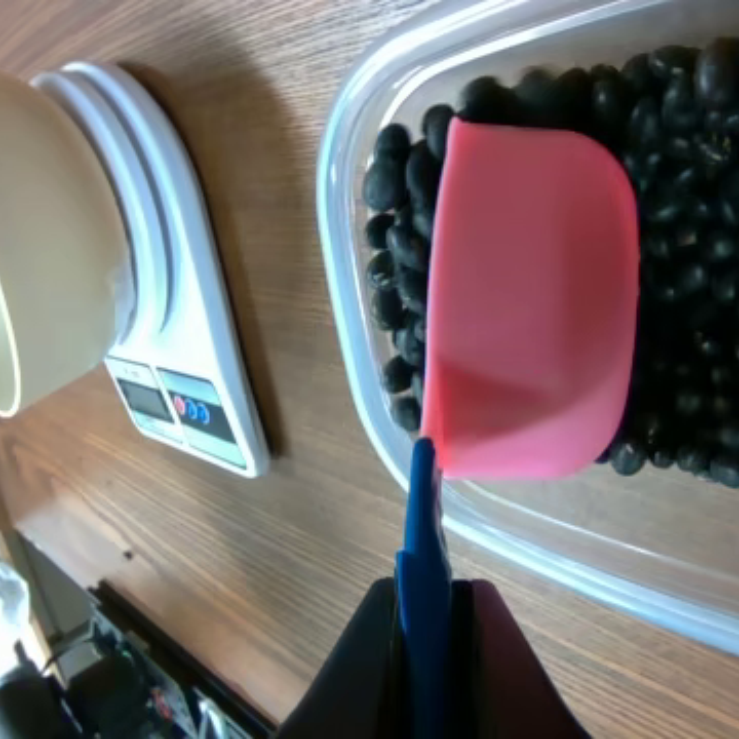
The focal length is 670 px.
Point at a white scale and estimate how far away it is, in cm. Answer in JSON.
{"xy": [171, 360], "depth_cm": 36.3}
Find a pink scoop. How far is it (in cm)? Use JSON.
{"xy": [536, 232], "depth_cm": 11.9}
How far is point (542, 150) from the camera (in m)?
0.121
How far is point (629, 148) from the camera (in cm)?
13.7
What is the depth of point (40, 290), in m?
0.268
